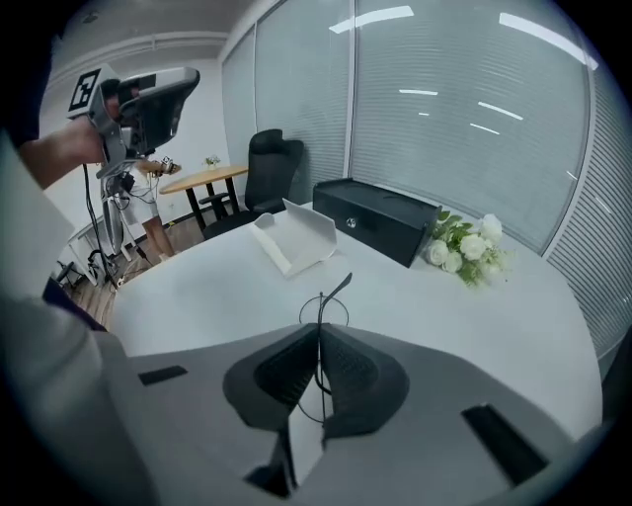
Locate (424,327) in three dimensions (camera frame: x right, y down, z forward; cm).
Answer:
(12.6, 9.1, 14.6)

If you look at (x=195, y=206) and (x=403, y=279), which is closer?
(x=403, y=279)

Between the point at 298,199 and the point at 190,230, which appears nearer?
the point at 298,199

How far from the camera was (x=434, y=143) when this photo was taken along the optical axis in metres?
0.451

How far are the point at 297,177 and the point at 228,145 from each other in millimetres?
1677

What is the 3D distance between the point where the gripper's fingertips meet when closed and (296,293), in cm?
8.3

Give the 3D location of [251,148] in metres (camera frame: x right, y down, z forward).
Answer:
(-0.537, -0.820, 0.991)

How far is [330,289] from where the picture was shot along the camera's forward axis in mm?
193

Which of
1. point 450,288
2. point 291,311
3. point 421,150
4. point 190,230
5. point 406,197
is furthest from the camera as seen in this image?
point 190,230

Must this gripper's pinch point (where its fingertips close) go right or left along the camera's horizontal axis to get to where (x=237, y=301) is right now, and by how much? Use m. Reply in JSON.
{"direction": "left", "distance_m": 0.096}

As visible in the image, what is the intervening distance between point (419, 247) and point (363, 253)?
0.090 m

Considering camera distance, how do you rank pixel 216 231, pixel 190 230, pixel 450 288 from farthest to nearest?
pixel 190 230 → pixel 216 231 → pixel 450 288

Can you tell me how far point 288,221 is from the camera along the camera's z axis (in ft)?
1.071

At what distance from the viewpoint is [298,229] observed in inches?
11.73

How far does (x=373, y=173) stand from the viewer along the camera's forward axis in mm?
725

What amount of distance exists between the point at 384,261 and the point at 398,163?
636 mm

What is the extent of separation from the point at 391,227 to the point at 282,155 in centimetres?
107.6

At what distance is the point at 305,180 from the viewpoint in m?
1.107

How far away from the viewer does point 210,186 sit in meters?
1.411

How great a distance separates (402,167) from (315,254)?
0.682 m

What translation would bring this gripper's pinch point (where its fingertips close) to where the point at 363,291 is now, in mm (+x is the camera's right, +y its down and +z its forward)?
(67, 0, 84)

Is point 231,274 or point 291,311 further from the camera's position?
point 231,274

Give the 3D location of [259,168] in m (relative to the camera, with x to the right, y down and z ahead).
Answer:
(-0.484, -0.675, 1.073)

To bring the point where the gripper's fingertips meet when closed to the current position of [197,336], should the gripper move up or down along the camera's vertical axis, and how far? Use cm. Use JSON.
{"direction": "down", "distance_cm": 4.5}

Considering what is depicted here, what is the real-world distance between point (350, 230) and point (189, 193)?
1.562 m

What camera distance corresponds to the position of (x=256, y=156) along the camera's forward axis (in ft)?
3.447

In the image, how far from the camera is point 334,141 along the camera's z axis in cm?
78.1
